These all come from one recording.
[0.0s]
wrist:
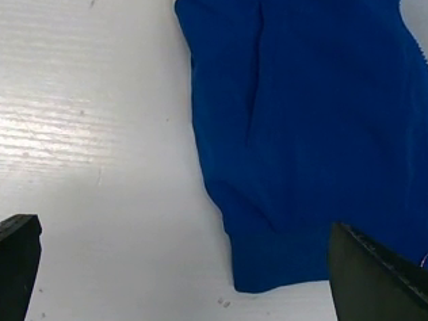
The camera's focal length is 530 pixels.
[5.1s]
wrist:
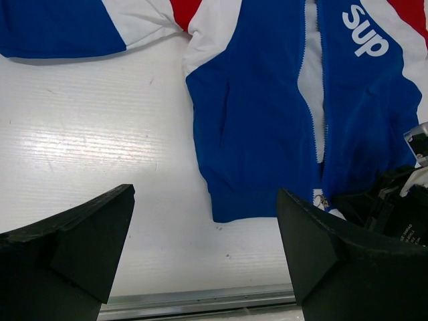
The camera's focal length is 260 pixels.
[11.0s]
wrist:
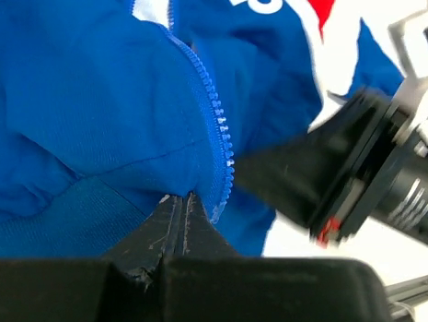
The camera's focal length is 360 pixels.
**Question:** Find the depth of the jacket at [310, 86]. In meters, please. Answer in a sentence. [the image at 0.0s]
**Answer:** From where the picture was taken, the jacket at [310, 86] is about 0.357 m away.

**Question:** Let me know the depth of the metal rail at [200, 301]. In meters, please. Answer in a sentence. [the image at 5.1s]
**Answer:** The metal rail at [200, 301] lies at roughly 0.346 m from the camera.

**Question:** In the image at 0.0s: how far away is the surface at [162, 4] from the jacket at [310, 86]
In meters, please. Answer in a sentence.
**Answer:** Going straight from the jacket at [310, 86] to the surface at [162, 4] covers 0.110 m.

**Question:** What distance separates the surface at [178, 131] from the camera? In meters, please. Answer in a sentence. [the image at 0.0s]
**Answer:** The surface at [178, 131] lies at roughly 0.345 m from the camera.

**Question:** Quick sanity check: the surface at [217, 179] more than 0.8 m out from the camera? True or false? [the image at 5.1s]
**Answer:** false

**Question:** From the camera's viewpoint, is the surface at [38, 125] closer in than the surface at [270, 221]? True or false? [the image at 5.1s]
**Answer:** true

